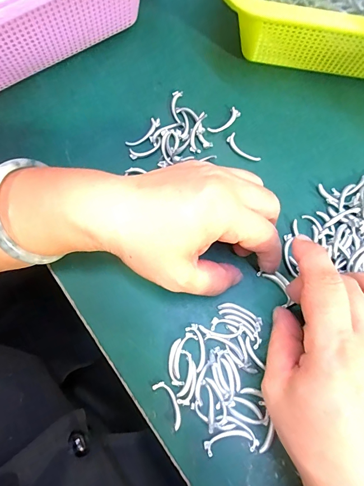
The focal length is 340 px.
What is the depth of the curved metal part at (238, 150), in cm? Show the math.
Edge pixels: (229, 135), (256, 162)
Real span ~ 3.0 cm
Apparent span = sqrt((256 - 229)**2 + (162 - 135)**2) = 38 px
Depth = focal length * real span / apparent span = 340 * 3.0 / 38 = 26.8 cm
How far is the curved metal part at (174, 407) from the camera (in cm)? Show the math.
Edge pixels: (155, 384), (179, 428)
Real span ~ 3.3 cm
Apparent span = sqrt((179 - 155)**2 + (428 - 384)**2) = 50 px
Depth = focal length * real span / apparent span = 340 * 3.3 / 50 = 22.4 cm
